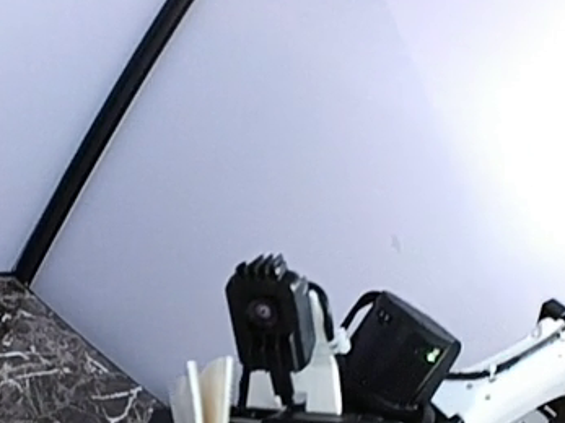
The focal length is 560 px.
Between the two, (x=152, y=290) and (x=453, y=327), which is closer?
(x=453, y=327)

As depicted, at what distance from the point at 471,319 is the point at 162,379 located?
498 mm

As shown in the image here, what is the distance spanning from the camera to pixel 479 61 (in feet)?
2.582

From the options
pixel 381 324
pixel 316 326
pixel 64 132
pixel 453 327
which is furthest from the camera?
pixel 64 132

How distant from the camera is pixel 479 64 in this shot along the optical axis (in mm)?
787

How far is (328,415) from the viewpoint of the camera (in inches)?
10.50

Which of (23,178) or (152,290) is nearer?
(23,178)

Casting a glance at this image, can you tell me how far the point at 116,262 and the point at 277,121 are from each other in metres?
0.358

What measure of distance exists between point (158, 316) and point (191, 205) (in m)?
0.190

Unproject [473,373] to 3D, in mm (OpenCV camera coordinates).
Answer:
(159, 129, 429)

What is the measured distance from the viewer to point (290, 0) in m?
0.862

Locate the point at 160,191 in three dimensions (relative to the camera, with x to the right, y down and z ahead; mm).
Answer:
(-199, -34, 901)

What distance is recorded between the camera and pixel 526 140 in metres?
0.766

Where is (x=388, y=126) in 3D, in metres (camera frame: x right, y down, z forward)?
(0.158, -0.126, 0.817)

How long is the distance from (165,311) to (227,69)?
1.335ft

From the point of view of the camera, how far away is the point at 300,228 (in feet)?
2.765

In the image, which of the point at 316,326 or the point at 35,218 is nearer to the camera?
the point at 316,326

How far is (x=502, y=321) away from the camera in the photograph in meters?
0.763

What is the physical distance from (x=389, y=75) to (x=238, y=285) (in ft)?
2.063

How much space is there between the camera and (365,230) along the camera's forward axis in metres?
0.819

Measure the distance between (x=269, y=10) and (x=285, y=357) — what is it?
72.1 cm

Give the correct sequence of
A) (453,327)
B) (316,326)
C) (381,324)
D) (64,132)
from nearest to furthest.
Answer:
(316,326)
(381,324)
(453,327)
(64,132)

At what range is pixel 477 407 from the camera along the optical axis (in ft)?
1.304
